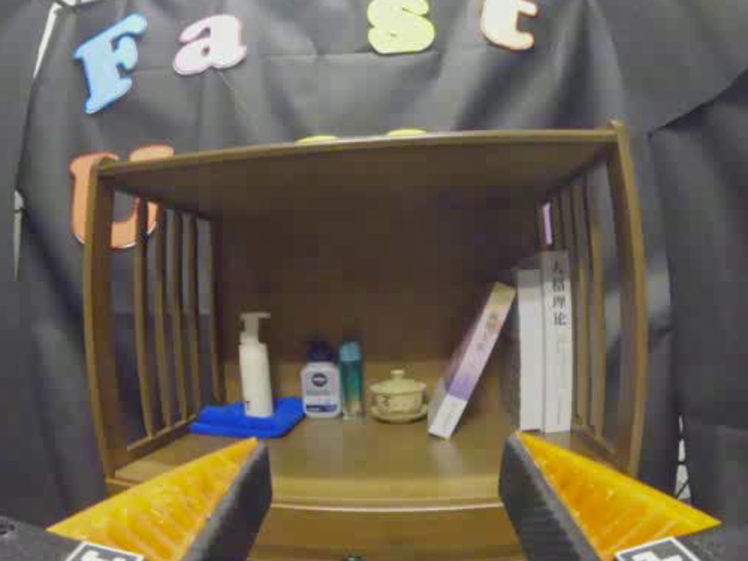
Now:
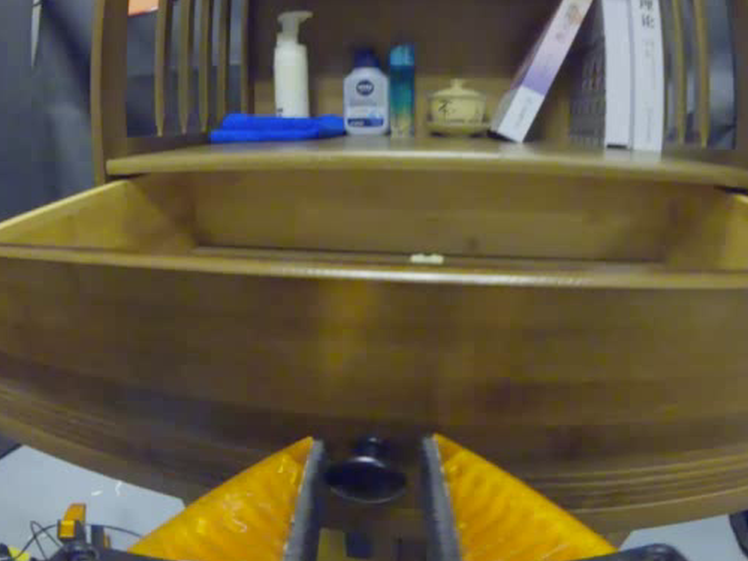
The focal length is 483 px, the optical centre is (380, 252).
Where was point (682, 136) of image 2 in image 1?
[587, 423]
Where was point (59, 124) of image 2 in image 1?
[43, 343]
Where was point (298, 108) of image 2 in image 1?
[262, 403]
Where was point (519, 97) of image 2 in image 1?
[446, 403]
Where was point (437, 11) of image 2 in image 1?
[379, 299]
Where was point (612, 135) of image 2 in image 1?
[527, 422]
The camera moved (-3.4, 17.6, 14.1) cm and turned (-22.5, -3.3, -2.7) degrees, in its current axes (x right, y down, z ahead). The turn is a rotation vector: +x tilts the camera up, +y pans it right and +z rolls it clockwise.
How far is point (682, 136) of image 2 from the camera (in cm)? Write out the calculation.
Match in image 1: (587, 423)
Lens distortion: too large to triangulate
Depth by eye ≈ 41.1 cm
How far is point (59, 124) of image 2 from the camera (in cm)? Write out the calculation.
Match in image 1: (43, 343)
Lens distortion: too large to triangulate
Depth by eye ≈ 96.1 cm
